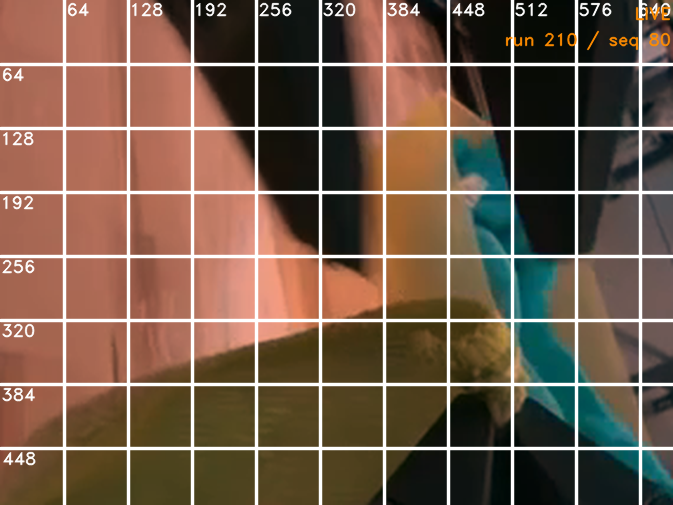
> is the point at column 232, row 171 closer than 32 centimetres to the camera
Nope
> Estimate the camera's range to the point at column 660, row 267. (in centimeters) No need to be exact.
434 centimetres
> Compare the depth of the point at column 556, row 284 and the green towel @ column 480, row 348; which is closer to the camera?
The green towel @ column 480, row 348
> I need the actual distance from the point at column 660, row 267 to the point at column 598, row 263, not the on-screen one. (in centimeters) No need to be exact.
97 centimetres
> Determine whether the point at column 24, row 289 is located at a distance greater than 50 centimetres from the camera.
Nope
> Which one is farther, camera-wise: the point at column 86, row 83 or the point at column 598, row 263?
The point at column 598, row 263
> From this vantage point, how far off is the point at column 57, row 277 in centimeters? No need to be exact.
29 centimetres
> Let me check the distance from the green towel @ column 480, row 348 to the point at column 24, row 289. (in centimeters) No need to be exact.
21 centimetres
